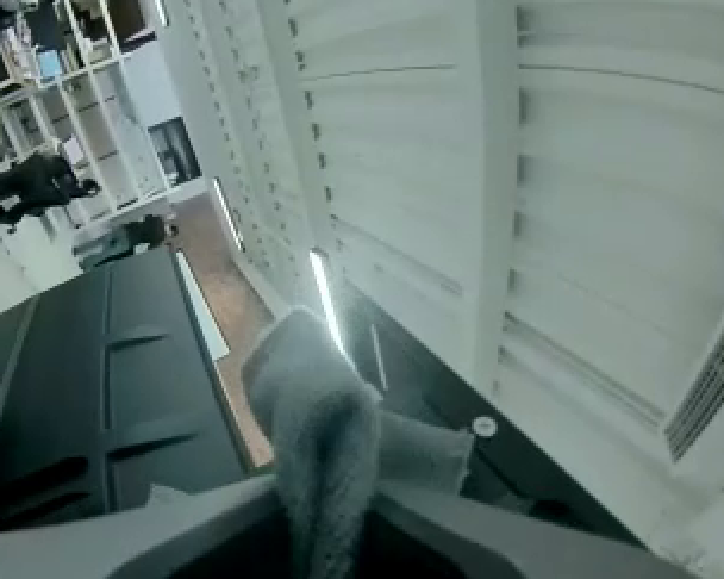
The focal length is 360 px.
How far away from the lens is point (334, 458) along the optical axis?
0.277 feet

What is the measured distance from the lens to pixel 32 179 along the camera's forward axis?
6.815ft

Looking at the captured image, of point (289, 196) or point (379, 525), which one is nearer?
point (379, 525)

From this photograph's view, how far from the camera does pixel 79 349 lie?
0.346 m

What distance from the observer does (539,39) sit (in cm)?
98.7

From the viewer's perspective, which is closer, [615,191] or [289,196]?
[615,191]

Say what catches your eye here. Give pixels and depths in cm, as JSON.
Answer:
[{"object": "cloth", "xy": [322, 451], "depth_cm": 8.7}]

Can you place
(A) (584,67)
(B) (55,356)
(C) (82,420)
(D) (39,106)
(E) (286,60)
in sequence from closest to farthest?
(C) (82,420) < (B) (55,356) < (A) (584,67) < (E) (286,60) < (D) (39,106)

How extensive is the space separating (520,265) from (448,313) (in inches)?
26.32

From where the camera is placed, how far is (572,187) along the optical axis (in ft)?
3.763

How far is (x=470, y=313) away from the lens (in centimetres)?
165.0

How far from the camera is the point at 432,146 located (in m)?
1.643

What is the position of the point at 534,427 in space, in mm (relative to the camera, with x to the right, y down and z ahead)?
(953, 748, 1818)

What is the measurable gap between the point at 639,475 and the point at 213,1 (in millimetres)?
4912

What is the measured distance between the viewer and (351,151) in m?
2.281

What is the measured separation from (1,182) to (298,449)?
3485 mm

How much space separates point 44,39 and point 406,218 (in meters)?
4.661

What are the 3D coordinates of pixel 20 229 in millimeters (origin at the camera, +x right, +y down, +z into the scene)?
(-3787, -689, 2978)
